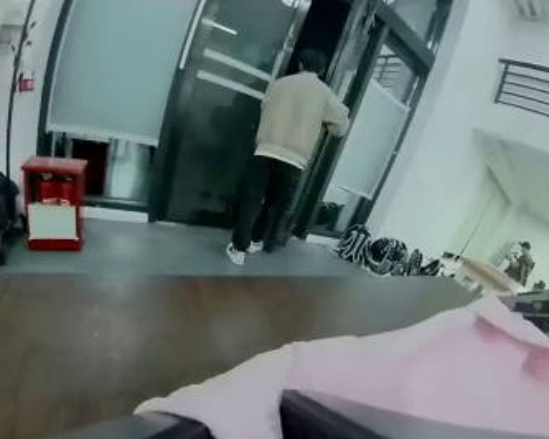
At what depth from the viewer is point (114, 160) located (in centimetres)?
180.2

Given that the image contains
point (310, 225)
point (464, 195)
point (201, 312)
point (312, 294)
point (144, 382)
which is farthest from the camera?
point (464, 195)

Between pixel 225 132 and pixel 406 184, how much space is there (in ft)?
7.145

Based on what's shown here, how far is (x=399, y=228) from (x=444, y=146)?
1.250 meters

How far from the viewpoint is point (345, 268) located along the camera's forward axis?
100.49 inches

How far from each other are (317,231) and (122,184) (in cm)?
215.6

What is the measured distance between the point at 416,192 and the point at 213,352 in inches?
138.02

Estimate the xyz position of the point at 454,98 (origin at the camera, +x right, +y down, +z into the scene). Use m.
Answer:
(2.213, -1.589, 2.691)

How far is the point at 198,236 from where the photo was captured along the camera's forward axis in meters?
2.072

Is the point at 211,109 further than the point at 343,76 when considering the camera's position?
No

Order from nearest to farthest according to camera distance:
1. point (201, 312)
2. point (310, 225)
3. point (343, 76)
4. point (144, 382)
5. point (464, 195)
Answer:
point (144, 382) < point (201, 312) < point (343, 76) < point (310, 225) < point (464, 195)

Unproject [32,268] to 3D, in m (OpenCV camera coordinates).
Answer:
(-1.352, 0.211, 1.030)

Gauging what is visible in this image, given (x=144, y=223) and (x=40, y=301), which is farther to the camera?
(x=144, y=223)

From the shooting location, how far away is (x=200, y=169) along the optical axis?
2.083m

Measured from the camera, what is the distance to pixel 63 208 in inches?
46.44

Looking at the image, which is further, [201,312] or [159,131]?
[159,131]

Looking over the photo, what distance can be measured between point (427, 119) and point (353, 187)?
3.962 ft

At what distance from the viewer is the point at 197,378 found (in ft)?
0.393

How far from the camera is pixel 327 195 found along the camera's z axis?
293.6 centimetres

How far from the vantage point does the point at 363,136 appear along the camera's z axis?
2.755 m

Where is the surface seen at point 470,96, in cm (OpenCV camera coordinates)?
(260.9, -175.4, 281.7)

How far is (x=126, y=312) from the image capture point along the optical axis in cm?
14.5

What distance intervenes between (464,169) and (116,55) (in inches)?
175.64
